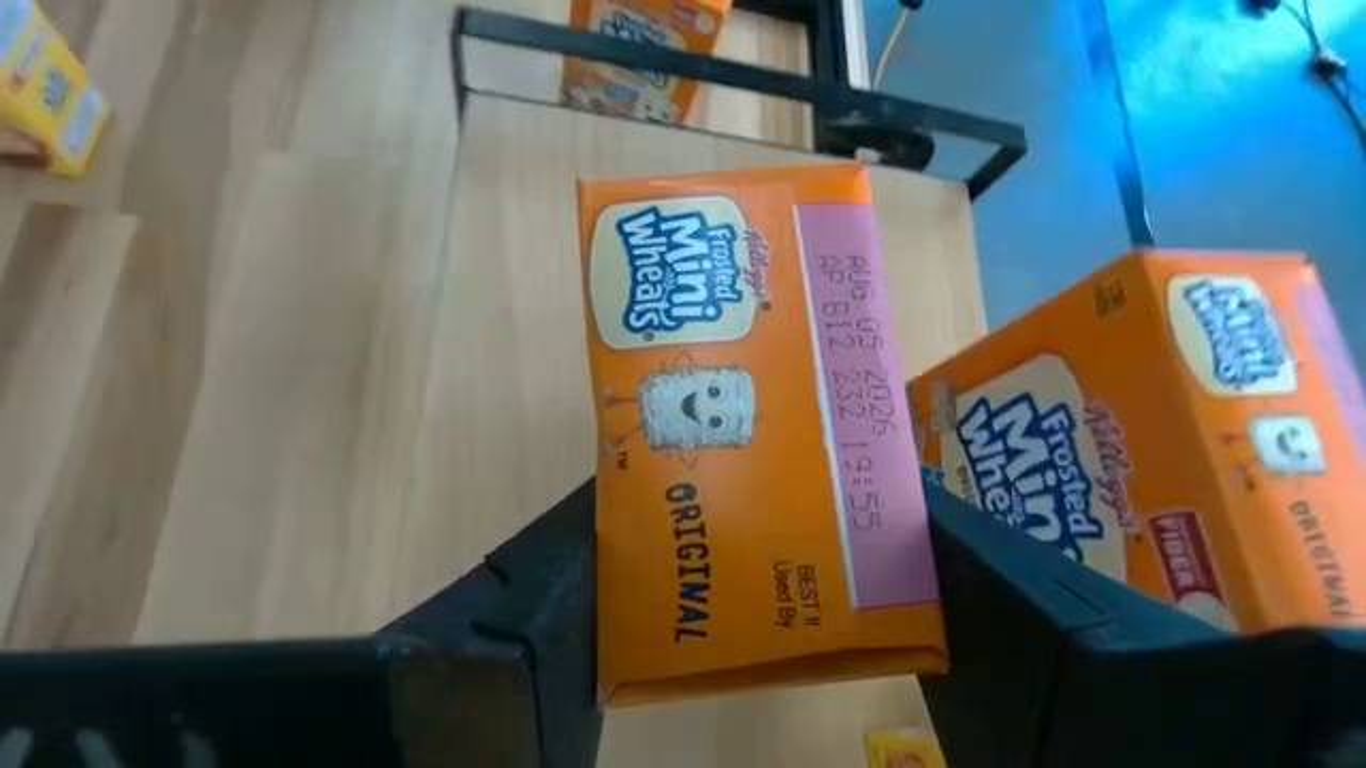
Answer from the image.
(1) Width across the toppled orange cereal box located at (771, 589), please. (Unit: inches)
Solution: Approximately 1.5 inches.
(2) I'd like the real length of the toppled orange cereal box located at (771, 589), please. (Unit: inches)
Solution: Approximately 2.6 inches.
